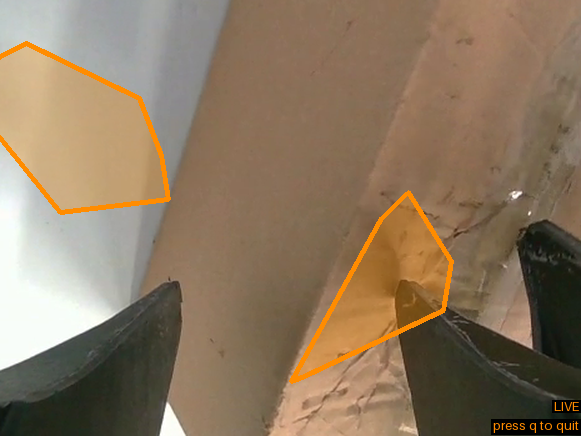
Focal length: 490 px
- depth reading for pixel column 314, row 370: 14 cm
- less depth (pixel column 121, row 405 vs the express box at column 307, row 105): Pixel column 121, row 405
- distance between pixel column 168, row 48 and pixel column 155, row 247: 8 cm
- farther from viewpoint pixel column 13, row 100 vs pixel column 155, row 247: Pixel column 155, row 247
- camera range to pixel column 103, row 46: 17 cm
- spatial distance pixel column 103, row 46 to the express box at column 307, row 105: 8 cm
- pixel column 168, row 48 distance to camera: 18 cm
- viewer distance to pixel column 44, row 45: 16 cm
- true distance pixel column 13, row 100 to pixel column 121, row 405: 12 cm
